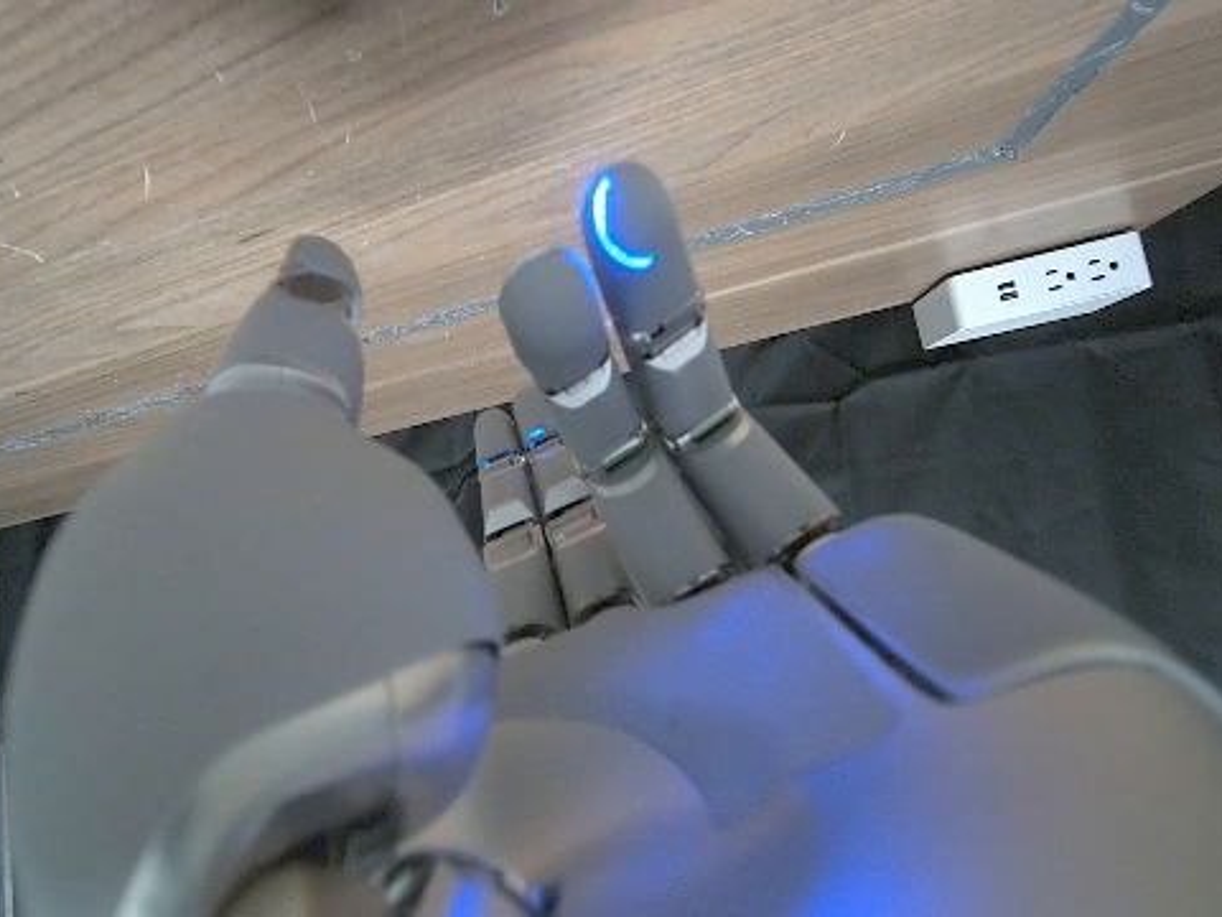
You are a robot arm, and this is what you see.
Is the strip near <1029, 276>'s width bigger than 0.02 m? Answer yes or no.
Yes.

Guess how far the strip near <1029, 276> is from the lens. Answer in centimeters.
About 46.2 cm.

